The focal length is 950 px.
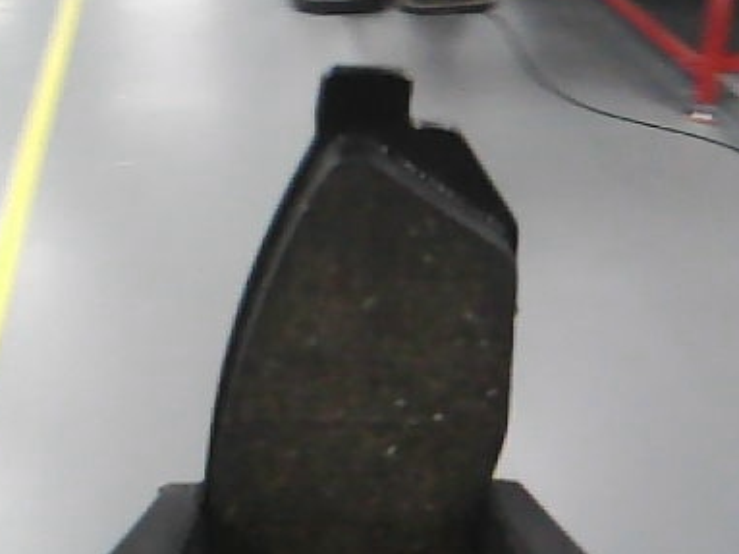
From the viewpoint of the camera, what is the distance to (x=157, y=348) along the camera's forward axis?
182.6 centimetres

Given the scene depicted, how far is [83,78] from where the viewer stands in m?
3.002

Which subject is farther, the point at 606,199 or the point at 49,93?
the point at 49,93

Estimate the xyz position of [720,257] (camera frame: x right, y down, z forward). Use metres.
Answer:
(0.793, -0.042, 2.196)

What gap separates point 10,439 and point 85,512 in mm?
236

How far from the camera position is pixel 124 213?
7.461 ft

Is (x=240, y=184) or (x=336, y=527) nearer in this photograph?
(x=336, y=527)

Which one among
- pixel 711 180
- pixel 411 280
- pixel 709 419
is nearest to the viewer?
pixel 411 280

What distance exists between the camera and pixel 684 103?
292.7 cm

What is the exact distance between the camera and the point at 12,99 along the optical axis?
284.1cm

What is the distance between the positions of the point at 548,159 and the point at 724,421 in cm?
107.6

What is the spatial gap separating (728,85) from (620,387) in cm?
142.4

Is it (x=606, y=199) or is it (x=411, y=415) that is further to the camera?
(x=606, y=199)

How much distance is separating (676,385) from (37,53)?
236.4 cm

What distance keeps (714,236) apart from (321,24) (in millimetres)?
1771

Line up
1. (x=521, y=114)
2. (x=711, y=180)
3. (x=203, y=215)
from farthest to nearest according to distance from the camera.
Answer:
(x=521, y=114) → (x=711, y=180) → (x=203, y=215)

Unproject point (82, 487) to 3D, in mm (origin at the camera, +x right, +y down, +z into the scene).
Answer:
(-463, 339, 1511)

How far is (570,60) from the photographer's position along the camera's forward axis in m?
3.234

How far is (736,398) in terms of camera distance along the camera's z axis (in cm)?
176.7

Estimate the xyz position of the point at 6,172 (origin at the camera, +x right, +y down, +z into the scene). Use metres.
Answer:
(-0.932, -0.268, 2.441)

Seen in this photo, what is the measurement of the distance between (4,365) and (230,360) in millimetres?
1789

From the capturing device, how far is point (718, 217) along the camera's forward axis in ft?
7.715

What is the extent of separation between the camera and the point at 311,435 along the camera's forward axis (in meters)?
0.115
